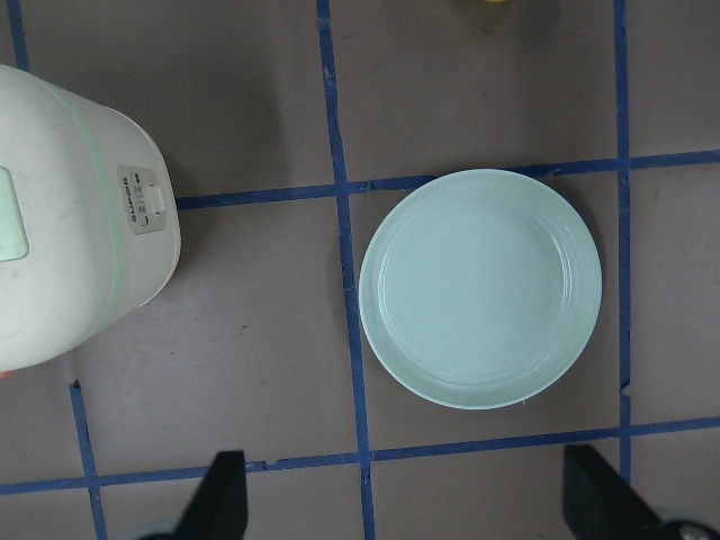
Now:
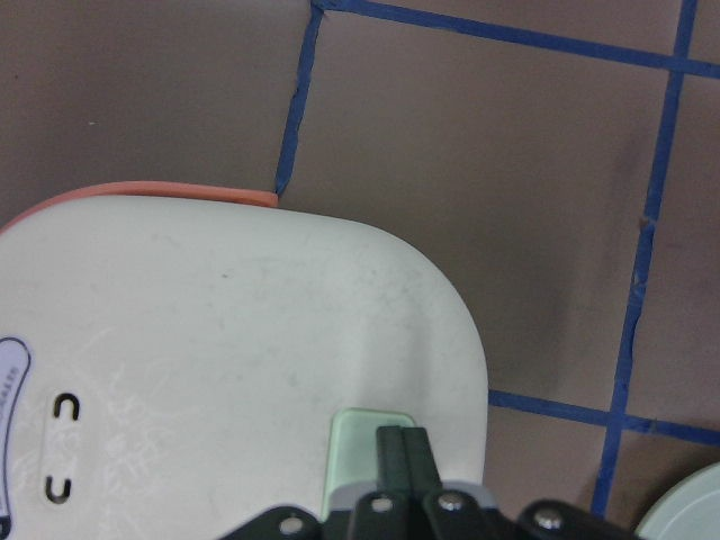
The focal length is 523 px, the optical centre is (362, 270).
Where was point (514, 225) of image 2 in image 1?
[218, 55]
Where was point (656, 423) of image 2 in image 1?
[372, 182]
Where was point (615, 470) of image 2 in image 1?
[352, 227]
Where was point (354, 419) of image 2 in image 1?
out of view
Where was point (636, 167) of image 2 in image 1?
out of view
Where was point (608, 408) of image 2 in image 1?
[333, 181]
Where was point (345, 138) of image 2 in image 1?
[61, 21]
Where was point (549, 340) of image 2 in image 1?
[272, 140]
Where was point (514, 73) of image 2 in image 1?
out of view
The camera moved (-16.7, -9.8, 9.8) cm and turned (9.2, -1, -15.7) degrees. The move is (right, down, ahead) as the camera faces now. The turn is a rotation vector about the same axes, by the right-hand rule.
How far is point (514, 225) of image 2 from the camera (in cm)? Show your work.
In image 1: (218, 55)
Lens distortion: small
With the camera's turn undone = (218, 55) rotated by (-9.2, 1, 15.7) degrees = (284, 120)
Parallax in x = 284 - 514 = -230 px
Pixels from centre = 284 - 362 = -78 px
Depth = (focal length · move right - pixels from centre · move ahead) / parallax = (523 · (-16.7) - (-78) · 9.8) / (-230) = (-8734.1 - (-764.4)) / (-230) = -7969.7 / (-230) = 34.7 cm
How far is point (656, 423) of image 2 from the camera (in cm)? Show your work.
In image 1: (372, 182)
Lens distortion: small
With the camera's turn undone = (372, 182) rotated by (-9.2, 1, 15.7) degrees = (393, 273)
Parallax in x = 393 - 656 = -263 px
Pixels from centre = 393 - 362 = 31 px
Depth = (focal length · move right - pixels from centre · move ahead) / parallax = (523 · (-16.7) - 31 · 9.8) / (-263) = (-8734.1 - 303.8) / (-263) = -9037.9 / (-263) = 34.4 cm
